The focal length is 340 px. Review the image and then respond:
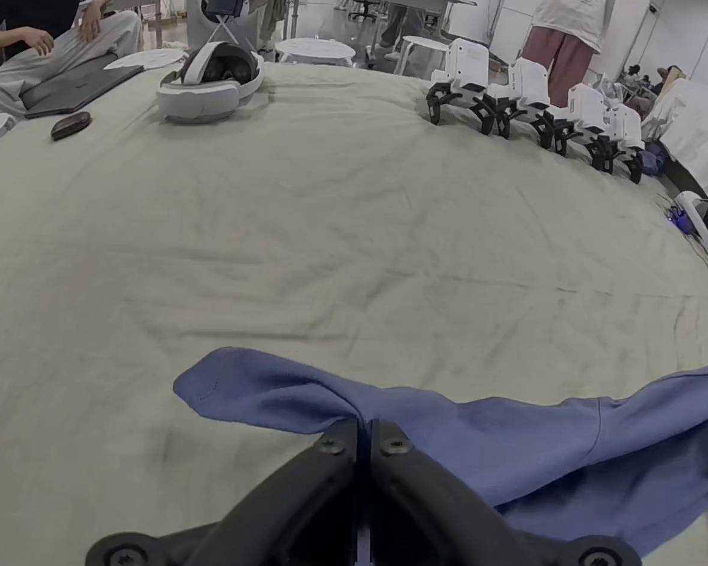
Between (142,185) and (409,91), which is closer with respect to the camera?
(142,185)

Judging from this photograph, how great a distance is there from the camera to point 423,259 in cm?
35.7

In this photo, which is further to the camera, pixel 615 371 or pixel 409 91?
pixel 409 91

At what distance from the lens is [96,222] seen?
326mm

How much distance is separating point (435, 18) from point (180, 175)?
21.511 ft

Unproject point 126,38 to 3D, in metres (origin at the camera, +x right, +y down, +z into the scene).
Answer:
(-1.033, -1.079, 1.014)

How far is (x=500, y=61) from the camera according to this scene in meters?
3.902

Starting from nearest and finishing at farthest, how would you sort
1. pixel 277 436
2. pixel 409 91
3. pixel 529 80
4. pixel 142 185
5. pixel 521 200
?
pixel 277 436
pixel 142 185
pixel 521 200
pixel 529 80
pixel 409 91

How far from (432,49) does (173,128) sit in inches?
64.11

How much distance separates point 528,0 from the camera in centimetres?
301.4

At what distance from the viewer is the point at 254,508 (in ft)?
0.206

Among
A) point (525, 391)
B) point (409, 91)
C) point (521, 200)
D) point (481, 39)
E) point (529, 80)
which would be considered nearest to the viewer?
point (525, 391)

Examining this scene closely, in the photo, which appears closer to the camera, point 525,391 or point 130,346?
point 130,346

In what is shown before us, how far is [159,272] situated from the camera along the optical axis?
0.295m

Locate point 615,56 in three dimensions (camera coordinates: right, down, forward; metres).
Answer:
(2.486, -2.166, 2.074)

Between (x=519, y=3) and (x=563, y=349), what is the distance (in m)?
5.318

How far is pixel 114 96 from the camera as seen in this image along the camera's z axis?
58.5cm

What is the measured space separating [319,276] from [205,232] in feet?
0.446

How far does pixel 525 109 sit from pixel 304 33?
3.975 m

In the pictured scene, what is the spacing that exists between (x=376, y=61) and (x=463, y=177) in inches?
109.25

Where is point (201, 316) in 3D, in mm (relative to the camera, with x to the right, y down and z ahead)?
(-132, 30, 273)

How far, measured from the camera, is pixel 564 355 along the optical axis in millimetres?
299

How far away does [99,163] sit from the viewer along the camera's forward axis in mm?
403
